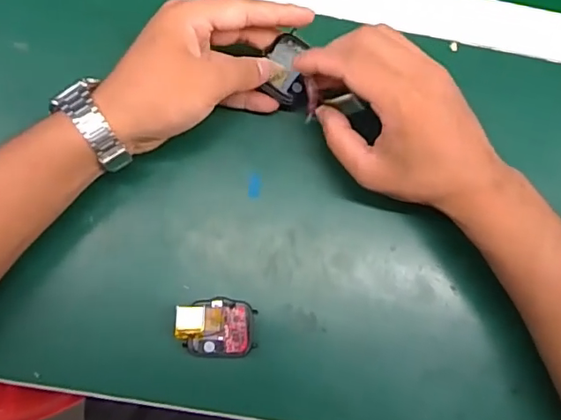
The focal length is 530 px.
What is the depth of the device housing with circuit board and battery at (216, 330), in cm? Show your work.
Opposite edges: (174, 326), (252, 326)
Physical size ≈ 5.3 cm
Size in the image = 252 − 174 = 78 px
Distance = focal length × physical size ÷ size in the image = 530 × 5.3 ÷ 78 = 36.0 cm
